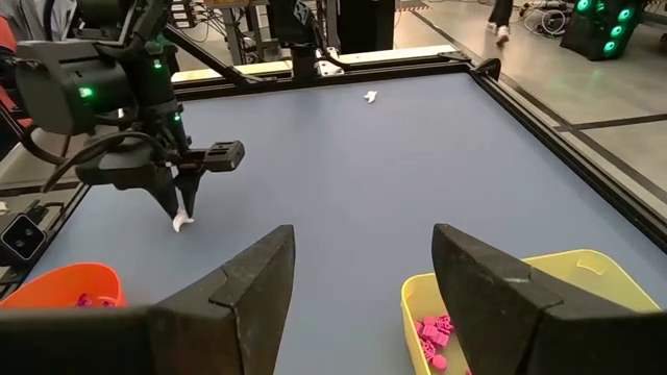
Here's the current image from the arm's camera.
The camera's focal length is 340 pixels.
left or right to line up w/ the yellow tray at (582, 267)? right
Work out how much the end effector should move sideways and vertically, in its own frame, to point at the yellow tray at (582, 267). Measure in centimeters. right 21.5 and down 12.0
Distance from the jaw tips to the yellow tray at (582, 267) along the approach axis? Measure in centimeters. 16.3
